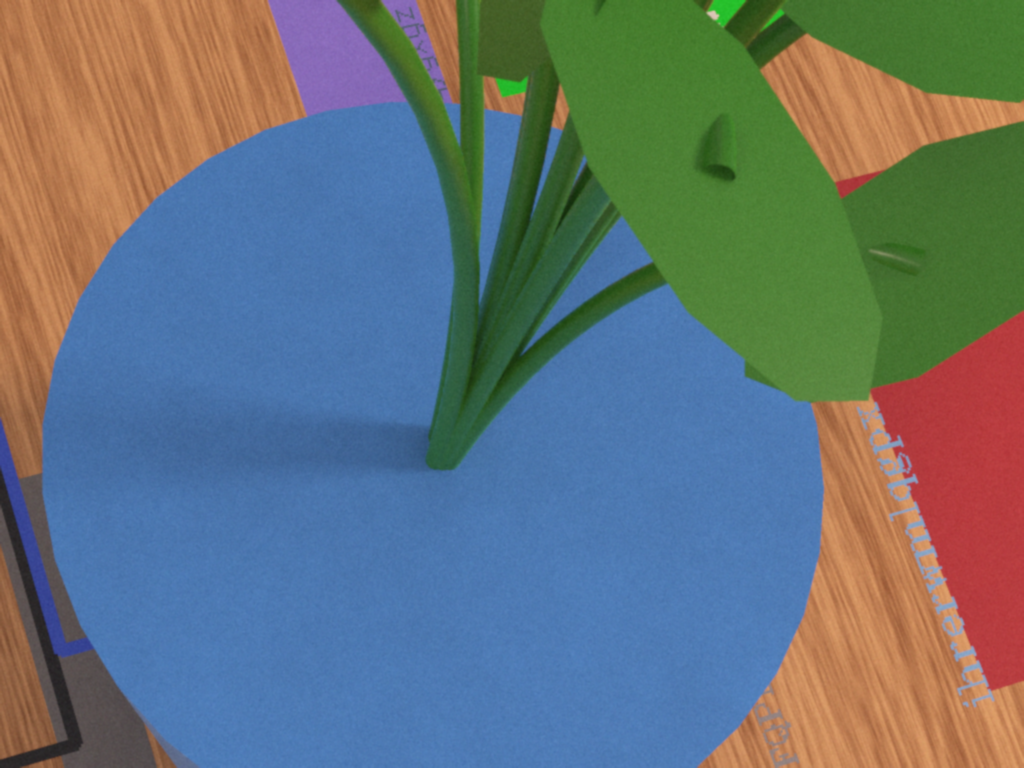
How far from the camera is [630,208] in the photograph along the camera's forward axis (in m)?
0.26

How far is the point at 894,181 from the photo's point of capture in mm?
343

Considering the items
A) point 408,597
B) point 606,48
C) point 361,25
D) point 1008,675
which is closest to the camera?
point 606,48

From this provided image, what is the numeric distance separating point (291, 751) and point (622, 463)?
0.08 meters

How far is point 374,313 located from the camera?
480mm

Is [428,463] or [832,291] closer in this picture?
[832,291]

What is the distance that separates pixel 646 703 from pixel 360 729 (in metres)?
0.05

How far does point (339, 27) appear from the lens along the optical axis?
650mm

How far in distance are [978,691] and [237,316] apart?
23.6 centimetres

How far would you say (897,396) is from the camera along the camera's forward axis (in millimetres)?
642

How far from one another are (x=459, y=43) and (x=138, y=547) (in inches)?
4.51

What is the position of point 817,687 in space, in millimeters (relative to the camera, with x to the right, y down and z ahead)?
(74, 73, 611)

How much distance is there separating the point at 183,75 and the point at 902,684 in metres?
0.23

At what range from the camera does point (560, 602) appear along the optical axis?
0.47m

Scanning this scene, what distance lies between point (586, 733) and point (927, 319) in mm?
138

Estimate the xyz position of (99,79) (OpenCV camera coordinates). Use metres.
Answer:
(-0.103, -0.076, 0.632)

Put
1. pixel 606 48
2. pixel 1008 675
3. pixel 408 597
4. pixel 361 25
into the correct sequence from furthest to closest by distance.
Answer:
pixel 1008 675 → pixel 408 597 → pixel 361 25 → pixel 606 48

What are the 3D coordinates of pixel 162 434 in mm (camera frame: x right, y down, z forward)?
(-64, 9, 464)

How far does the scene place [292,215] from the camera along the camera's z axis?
1.587 ft

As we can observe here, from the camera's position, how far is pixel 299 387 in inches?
18.59

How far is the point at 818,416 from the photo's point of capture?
0.64m

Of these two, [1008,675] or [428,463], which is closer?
[428,463]
